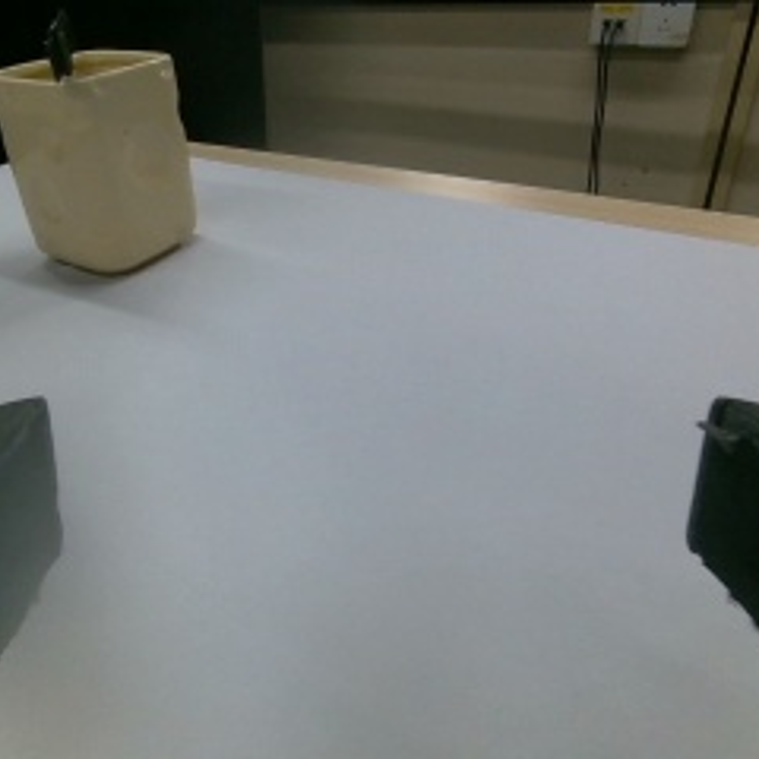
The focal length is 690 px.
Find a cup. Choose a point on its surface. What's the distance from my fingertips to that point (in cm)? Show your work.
Where the fingertips would meet: at (366, 418), depth ≈ 11.2 cm
Cup: at (93, 124), depth ≈ 34.8 cm
Forward = object depth - fingertip depth = 34.8 - 11.2 = 23.6 cm
Right of the fingertips ≈ -12.0 cm
Down from the fingertips ≈ -13.5 cm
Total distance = √(forward² + right² + down²) = √(23.6² + (-12.0)² + (-13.5)²) = 29.7 cm
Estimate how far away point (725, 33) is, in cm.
120.1
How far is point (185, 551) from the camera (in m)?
0.219
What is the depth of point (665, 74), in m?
1.273
